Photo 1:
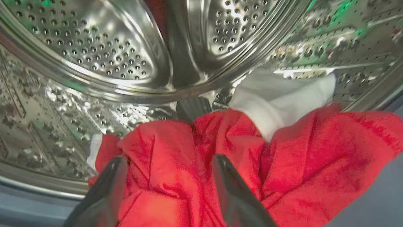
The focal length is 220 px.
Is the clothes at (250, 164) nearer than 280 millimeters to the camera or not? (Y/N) Y
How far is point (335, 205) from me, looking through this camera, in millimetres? 129 millimeters
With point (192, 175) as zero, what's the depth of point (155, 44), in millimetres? 251 millimeters
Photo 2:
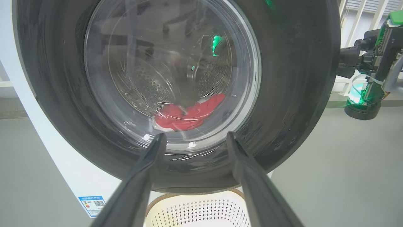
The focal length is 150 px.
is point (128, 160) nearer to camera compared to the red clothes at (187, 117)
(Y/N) Y
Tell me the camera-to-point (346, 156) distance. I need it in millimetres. 830 millimeters
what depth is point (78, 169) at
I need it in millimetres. 384 millimeters
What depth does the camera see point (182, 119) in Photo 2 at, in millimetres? 411 millimeters
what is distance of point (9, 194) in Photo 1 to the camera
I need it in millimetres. 137 millimeters
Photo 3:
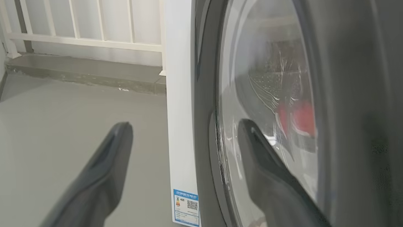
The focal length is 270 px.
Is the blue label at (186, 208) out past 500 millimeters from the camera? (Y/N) Y
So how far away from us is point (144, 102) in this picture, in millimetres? 1454 millimeters
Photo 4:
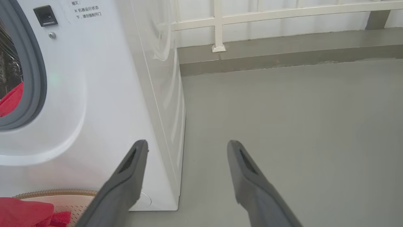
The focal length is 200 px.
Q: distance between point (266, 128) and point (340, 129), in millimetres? 241 millimeters
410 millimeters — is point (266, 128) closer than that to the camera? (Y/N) N
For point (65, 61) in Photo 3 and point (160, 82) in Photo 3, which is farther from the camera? point (65, 61) in Photo 3
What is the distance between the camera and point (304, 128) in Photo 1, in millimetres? 150 millimeters
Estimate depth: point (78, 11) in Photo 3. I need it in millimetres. 1524 millimeters
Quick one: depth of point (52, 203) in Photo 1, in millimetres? 151 millimeters
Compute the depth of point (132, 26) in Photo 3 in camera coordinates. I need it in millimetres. 1487 millimeters
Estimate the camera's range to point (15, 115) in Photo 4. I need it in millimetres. 317 millimeters
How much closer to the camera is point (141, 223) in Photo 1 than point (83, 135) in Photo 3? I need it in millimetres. 1022 millimeters
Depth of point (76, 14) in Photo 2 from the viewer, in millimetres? 228 millimeters
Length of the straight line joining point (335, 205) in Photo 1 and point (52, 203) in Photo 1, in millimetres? 192 millimeters
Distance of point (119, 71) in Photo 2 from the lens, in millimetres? 330 millimeters
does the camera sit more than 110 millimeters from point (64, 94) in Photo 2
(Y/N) Y
